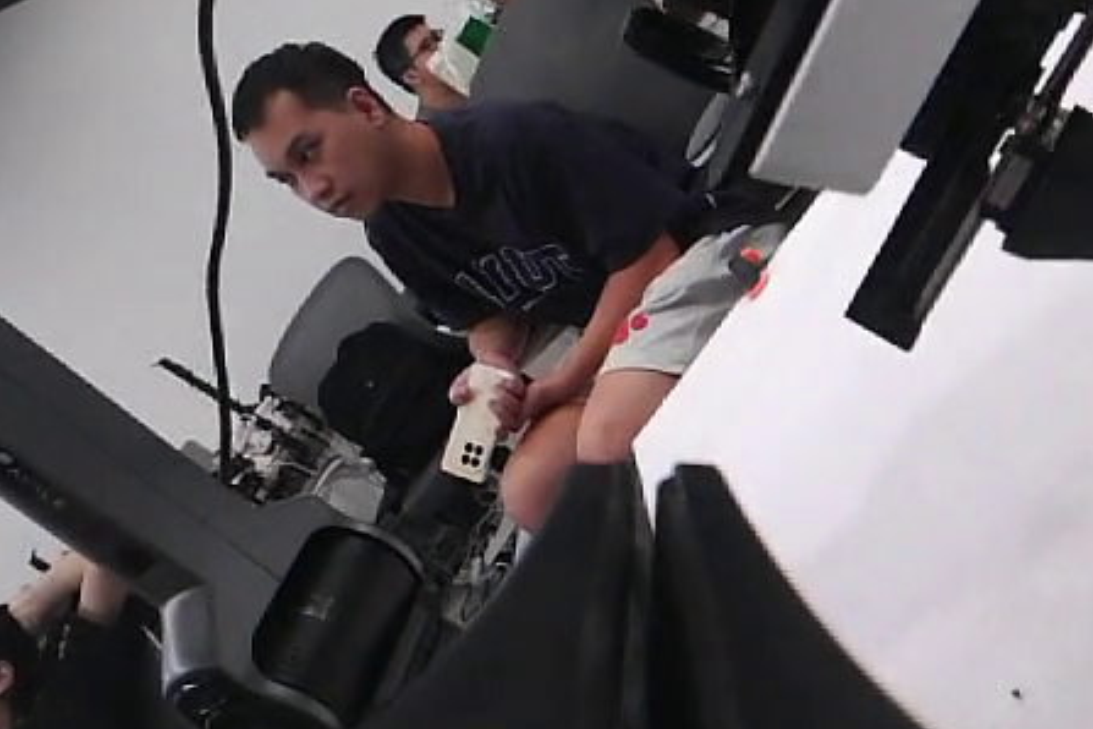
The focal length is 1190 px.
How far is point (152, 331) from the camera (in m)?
3.67
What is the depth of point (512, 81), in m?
2.02
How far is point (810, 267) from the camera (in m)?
0.70
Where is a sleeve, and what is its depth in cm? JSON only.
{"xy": [588, 177], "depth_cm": 184.2}
